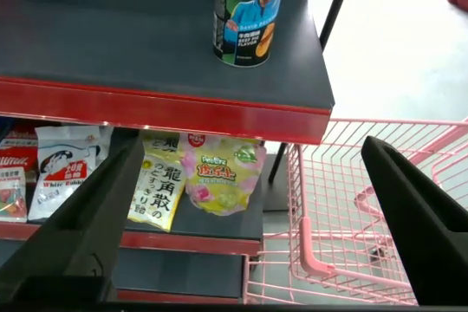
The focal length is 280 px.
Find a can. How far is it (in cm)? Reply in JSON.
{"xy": [244, 17], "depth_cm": 26.1}
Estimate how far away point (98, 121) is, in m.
0.291
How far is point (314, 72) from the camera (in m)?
0.315
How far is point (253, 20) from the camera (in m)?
0.264
